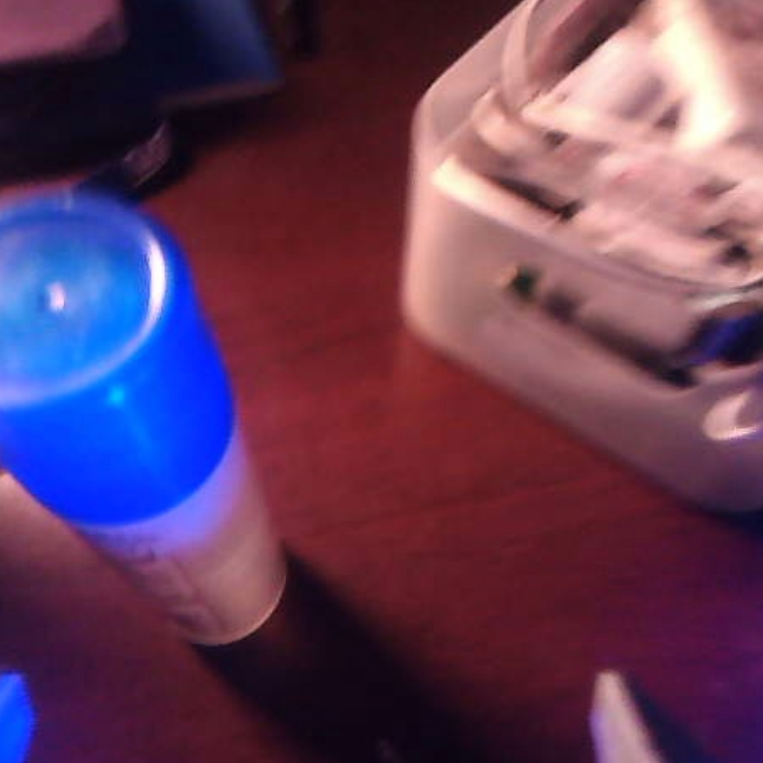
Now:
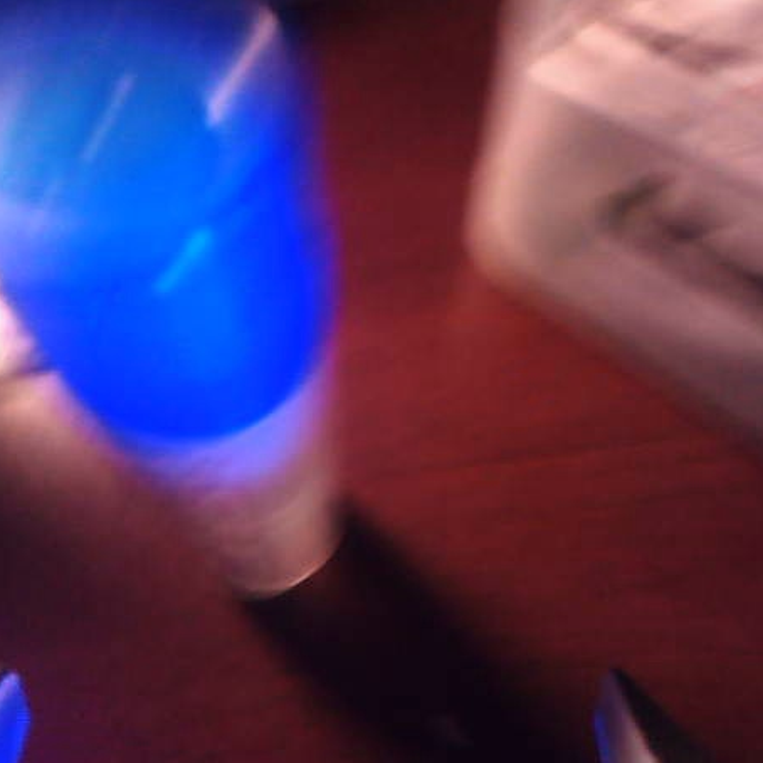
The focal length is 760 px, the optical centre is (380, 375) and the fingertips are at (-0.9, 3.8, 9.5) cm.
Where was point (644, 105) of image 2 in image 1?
[516, 206]
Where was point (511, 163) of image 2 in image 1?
[419, 255]
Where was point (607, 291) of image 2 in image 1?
[507, 358]
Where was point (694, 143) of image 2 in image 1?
[557, 235]
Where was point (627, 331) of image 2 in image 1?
[529, 391]
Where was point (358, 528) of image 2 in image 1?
[304, 578]
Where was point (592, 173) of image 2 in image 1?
[483, 262]
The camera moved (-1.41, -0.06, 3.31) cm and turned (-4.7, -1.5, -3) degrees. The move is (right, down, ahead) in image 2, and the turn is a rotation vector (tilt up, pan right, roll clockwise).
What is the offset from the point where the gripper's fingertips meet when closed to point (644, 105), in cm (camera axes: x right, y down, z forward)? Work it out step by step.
Same point in image 1: (516, 206)
Lens distortion: small
Without the rotation = (516, 206) rotated by (4.7, 1.5, 3) degrees = (550, 146)
Shift in x = 550 - 644 = -94 px
Pixels from centre = 550 - 380 = 170 px
Depth = (focal length * move right - pixels from centre * move ahead) / shift = (760 * (-1.41) - 170 * 3.31) / (-94) = (-1071.6 - 562.7) / (-94) = -1634.3 / (-94) = 17.4 cm
Right of the camera = (x - centre x) * depth / focal length = (644 - 380) * 17.4 / 760 = 6.0 cm
Down from the camera = (y - centre y) * depth / focal length = (105 - 375) * 17.4 / 760 = -6.2 cm
From the fingertips = (right, down, depth) - fingertips = (6.0, -6.2, 17.4) - (-0.9, 3.8, 9.5) = (6.9, -10.0, 7.9) cm
Between the fingers? no
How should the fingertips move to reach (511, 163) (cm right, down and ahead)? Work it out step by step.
Same point in image 1: (419, 255)
Lens distortion: small
Without the rotation = (419, 255) rotated by (4.7, 1.5, 3) degrees = (448, 193)
Shift in x = 448 - 511 = -63 px
Pixels from centre = 448 - 380 = 68 px
Depth = (focal length * move right - pixels from centre * move ahead) / shift = (760 * (-1.41) - 68 * 3.31) / (-63) = (-1071.6 - 225.08) / (-63) = -1296.68 / (-63) = 20.6 cm
Right of the camera = (x - centre x) * depth / focal length = (511 - 380) * 20.6 / 760 = 3.6 cm
Down from the camera = (y - centre y) * depth / focal length = (163 - 375) * 20.6 / 760 = -5.7 cm
From the fingertips = (right, down, depth) - fingertips = (3.6, -5.7, 20.6) - (-0.9, 3.8, 9.5) = (4.5, -9.5, 11.1) cm
Between the fingers? no
